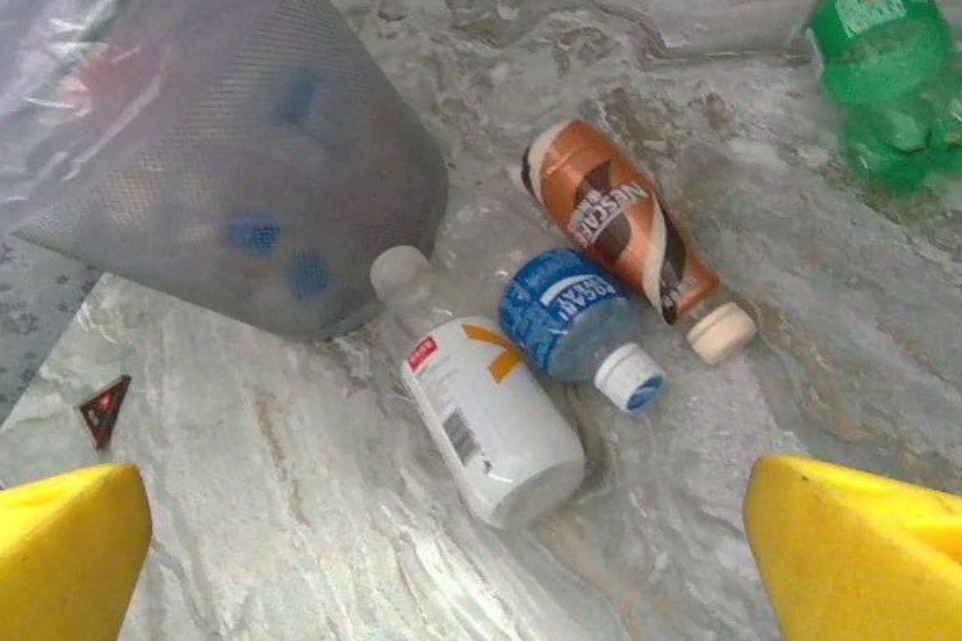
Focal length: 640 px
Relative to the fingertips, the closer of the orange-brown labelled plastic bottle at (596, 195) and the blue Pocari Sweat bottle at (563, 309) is the blue Pocari Sweat bottle.
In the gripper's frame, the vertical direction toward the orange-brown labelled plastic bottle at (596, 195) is down.
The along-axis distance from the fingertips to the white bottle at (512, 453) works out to 0.169 m.
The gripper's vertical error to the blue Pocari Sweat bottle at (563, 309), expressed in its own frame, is 0.099 m down.
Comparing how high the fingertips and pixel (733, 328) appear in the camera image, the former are lower.
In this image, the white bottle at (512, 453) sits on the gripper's right.
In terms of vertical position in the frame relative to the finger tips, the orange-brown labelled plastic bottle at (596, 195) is further up.
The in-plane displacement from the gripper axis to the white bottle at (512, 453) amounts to 0.035 m right and 0.151 m down.
